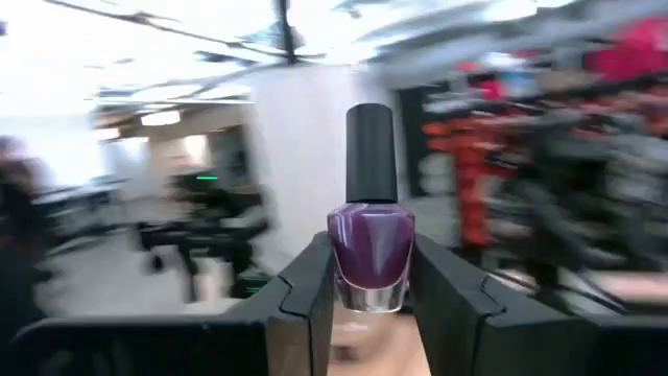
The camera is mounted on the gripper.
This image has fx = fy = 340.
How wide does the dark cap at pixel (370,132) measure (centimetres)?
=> Around 1.4 cm across.
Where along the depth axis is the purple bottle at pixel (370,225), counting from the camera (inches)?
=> It's roughly 3.7 in from the lens.
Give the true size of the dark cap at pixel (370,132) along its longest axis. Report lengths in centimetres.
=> My estimate is 2.9 cm.
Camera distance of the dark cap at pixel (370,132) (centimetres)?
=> 9.9 cm from the camera.
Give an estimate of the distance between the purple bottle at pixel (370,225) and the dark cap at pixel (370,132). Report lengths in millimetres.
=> Around 27 mm.
